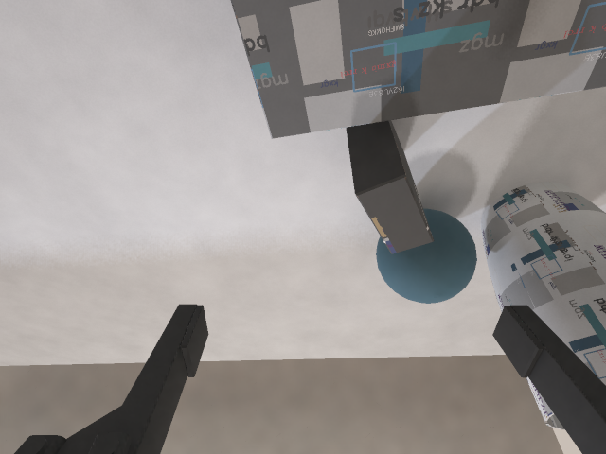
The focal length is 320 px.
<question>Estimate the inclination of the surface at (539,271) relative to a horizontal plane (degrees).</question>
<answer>85</answer>
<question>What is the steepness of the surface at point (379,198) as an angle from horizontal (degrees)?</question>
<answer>0</answer>
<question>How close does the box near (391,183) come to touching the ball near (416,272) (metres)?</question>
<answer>0.03</answer>
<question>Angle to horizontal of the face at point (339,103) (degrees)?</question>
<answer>0</answer>
